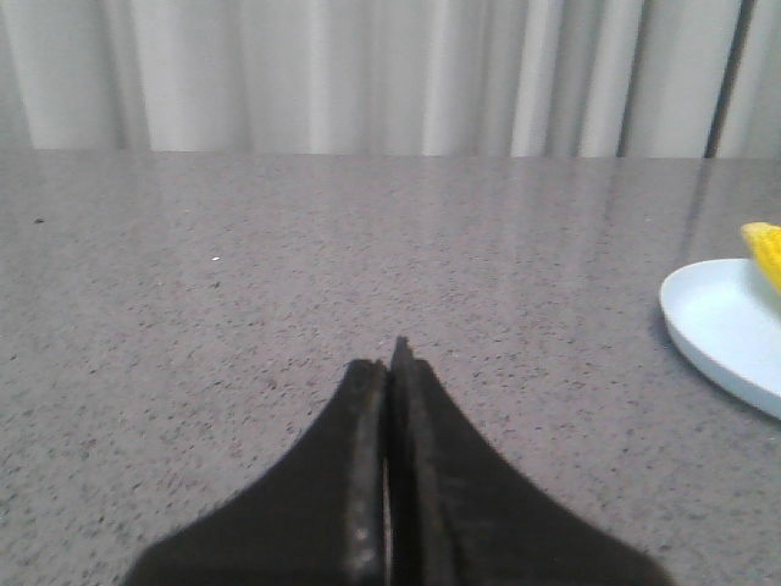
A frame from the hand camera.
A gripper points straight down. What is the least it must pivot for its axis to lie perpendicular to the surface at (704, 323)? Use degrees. 7 deg
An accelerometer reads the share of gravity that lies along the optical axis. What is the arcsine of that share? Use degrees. 29 deg
